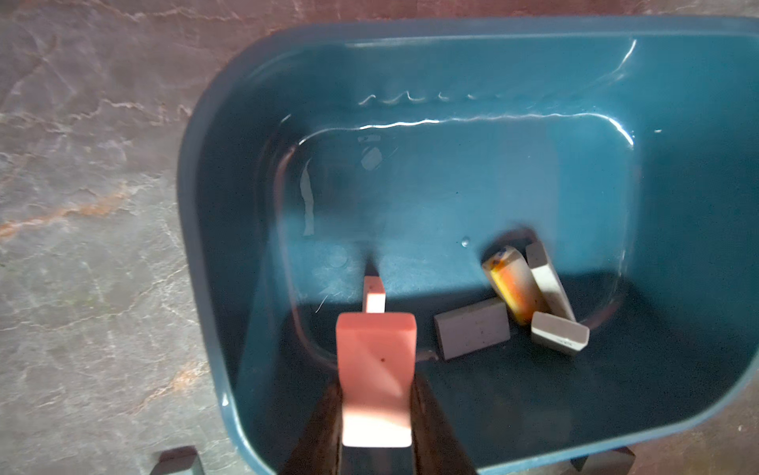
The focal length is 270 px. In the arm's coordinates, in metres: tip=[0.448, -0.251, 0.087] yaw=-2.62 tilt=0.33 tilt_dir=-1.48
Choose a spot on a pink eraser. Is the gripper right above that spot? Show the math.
Pink eraser: at (375, 361)
Going straight down, the gripper lands at: (376, 386)
Offset right in the image ≈ -0.002 m
Offset up in the image ≈ 0.015 m
Image right, in the arm's axes = (cos(yaw), sin(yaw)) = (cos(-2.62), sin(-2.62)) = (-0.867, -0.498)
Image up, in the arm's axes = (-sin(yaw), cos(yaw)) = (0.498, -0.867)
Move = offset right * image right + offset up * image up = -0.002 * (-0.867, -0.498) + 0.015 * (0.498, -0.867) = (0.009, -0.012) m
Target = tip + move = (0.448, -0.251) + (0.009, -0.012) = (0.457, -0.263) m
Distance to move = sqrt(0.009^2 + (-0.012)^2) = 0.015 m
Lined up (within 0.02 m)? 0.015 < 0.02, so yes
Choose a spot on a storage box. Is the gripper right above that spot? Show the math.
Storage box: at (678, 164)
Going straight down, the gripper lands at: (376, 386)
Offset right in the image ≈ 0.175 m
Offset up in the image ≈ 0.076 m
Image right, in the arm's axes = (cos(yaw), sin(yaw)) = (cos(-2.62), sin(-2.62)) = (-0.867, -0.498)
Image up, in the arm's axes = (-sin(yaw), cos(yaw)) = (0.498, -0.867)
Move = offset right * image right + offset up * image up = 0.175 * (-0.867, -0.498) + 0.076 * (0.498, -0.867) = (-0.114, -0.153) m
Target = tip + move = (0.448, -0.251) + (-0.114, -0.153) = (0.334, -0.404) m
Distance to move = sqrt((-0.114)^2 + (-0.153)^2) = 0.191 m
Lined up (within 0.02 m)? 0.191 >= 0.02, so no
